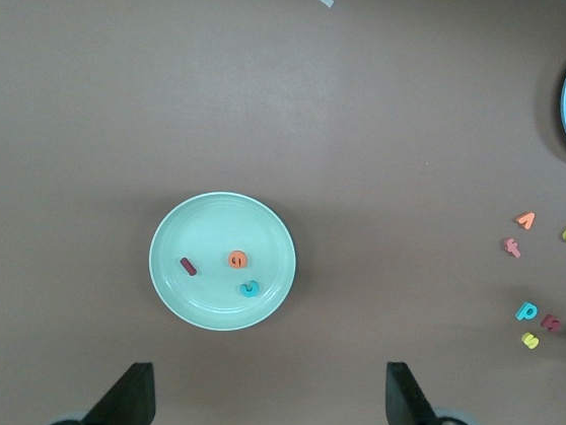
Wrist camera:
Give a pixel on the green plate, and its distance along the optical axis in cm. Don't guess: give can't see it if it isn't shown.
(211,228), 55.0 cm
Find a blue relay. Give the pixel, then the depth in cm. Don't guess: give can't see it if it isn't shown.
can't see it
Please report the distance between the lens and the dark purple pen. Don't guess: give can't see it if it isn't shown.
can't see it
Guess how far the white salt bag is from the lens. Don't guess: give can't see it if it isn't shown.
can't see it
